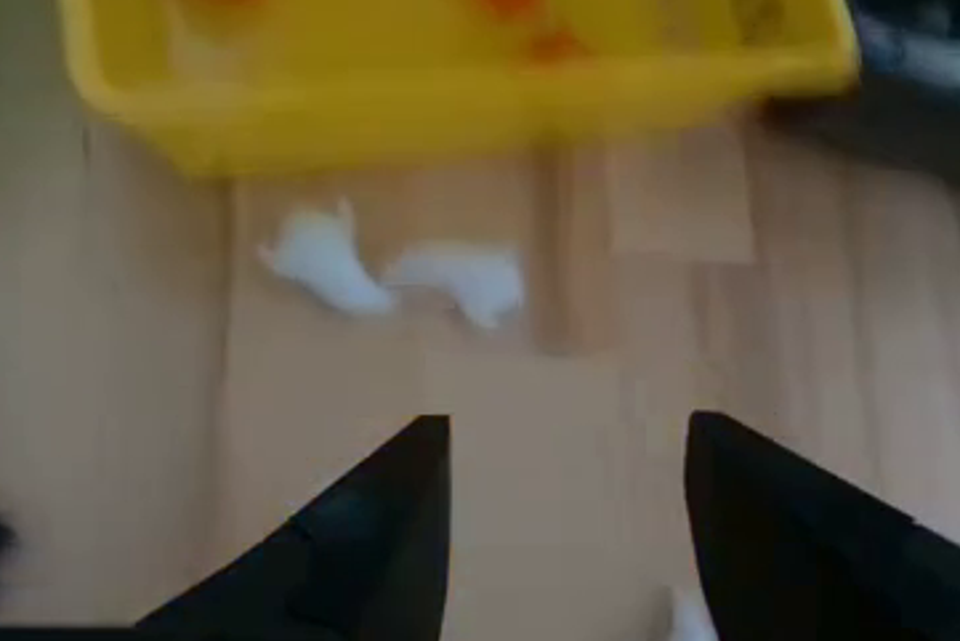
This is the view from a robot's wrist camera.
Which way, and how far, should the hand shift sideways to be centered on the yellow tray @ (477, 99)? -> About 0.011 m to the left.
Wrist camera view: which way, up or down, to aim the gripper at the yellow tray? -> Up.
Determine the axial distance between the fingertips and the yellow tray. -> The yellow tray: 0.067 m.
